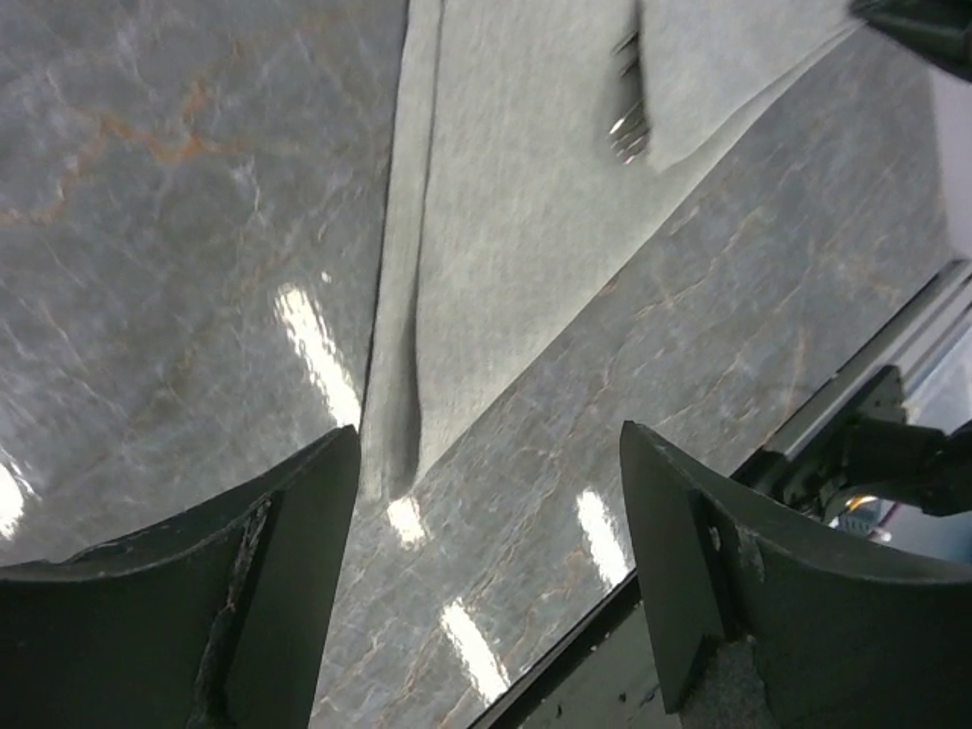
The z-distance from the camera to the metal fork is 0.332 m.
